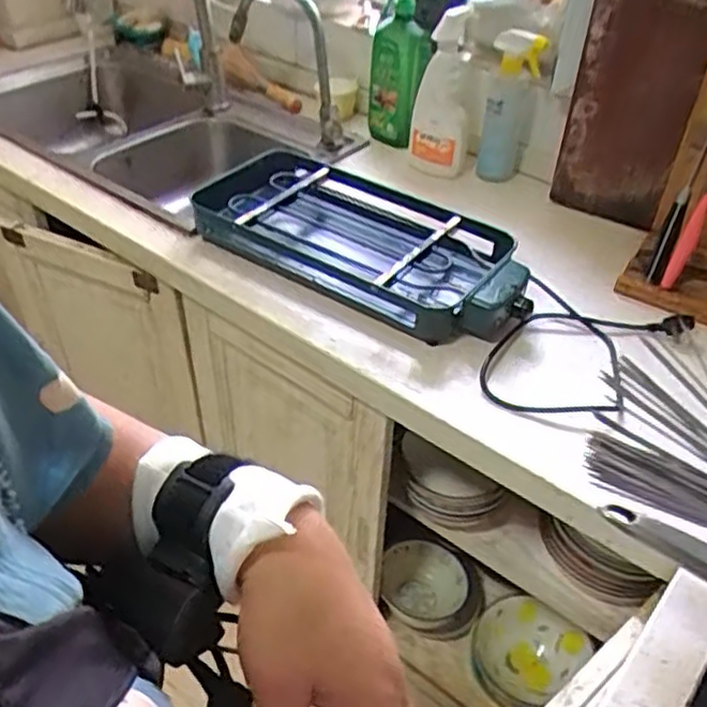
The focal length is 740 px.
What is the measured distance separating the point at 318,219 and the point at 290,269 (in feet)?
0.52

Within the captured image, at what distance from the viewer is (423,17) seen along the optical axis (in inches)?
49.14

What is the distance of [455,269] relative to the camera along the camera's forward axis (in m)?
1.05

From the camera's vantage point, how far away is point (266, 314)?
1017mm

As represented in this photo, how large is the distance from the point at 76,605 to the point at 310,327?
2.363ft

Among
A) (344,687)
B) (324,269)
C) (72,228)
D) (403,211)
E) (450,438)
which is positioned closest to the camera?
(344,687)

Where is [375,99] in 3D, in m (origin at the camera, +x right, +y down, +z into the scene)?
(0.041, -0.477, 1.389)

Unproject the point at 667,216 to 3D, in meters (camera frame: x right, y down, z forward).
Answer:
(0.473, -0.206, 1.116)

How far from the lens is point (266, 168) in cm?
123.6

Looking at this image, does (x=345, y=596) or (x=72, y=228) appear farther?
(x=72, y=228)

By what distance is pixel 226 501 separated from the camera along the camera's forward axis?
0.36 m

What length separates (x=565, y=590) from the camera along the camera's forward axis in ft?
3.57

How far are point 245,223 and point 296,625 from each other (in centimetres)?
80.4

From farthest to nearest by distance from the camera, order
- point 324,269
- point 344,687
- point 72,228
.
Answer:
point 72,228, point 324,269, point 344,687

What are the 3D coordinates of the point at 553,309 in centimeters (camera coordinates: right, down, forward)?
(27.1, -6.0, 100.4)

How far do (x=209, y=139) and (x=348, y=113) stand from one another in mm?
286

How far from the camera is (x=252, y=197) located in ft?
3.63

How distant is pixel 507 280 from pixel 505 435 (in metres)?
0.22

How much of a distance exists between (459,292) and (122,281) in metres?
0.58

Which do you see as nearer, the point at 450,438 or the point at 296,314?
the point at 450,438

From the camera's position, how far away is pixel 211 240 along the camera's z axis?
3.698 ft

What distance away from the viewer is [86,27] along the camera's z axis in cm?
180.1

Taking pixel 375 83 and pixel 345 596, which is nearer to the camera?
pixel 345 596
